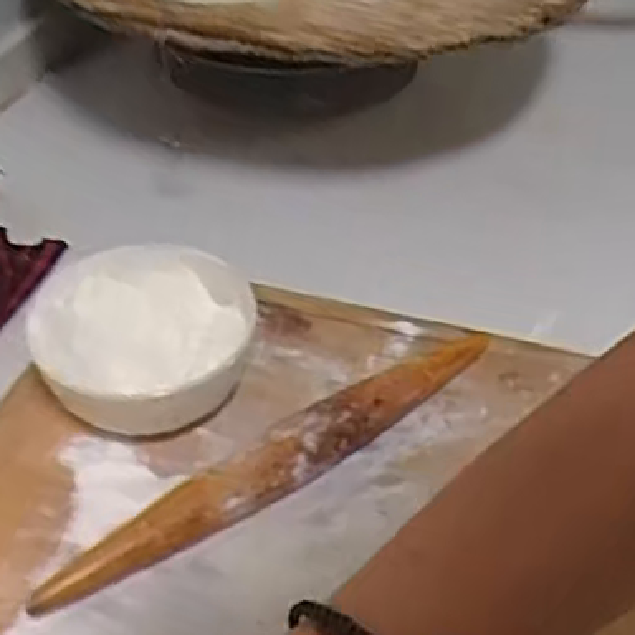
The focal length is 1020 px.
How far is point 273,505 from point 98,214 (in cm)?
34.9

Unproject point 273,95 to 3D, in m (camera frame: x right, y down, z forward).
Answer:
(-0.037, -0.188, 0.856)

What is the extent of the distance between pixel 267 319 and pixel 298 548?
6.26 inches

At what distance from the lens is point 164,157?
73.3 cm

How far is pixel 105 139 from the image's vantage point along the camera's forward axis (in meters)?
0.746

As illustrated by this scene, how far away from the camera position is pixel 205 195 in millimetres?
740

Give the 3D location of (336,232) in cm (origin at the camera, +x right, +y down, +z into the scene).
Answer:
(1.4, -6.3, 75.0)

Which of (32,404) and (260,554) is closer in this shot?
(260,554)

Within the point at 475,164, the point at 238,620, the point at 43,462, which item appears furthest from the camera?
the point at 475,164

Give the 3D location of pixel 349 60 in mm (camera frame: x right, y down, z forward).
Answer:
(19, -150, 589)

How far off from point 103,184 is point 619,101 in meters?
0.527

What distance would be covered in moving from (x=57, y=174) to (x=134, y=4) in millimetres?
179

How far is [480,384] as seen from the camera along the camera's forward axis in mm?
549

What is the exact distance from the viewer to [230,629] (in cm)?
43.6

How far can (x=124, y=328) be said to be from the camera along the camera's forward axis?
21.47 inches

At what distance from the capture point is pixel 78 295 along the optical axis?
0.546 metres

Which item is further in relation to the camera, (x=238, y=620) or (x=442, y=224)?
(x=442, y=224)

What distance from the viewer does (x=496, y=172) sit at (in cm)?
74.5

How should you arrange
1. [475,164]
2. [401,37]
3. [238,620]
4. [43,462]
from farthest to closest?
[475,164] > [401,37] > [43,462] > [238,620]

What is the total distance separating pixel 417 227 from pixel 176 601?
37.9cm

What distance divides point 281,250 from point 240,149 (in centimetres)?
20.0

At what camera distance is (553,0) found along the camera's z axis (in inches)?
24.91

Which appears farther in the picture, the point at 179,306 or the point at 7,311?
the point at 7,311
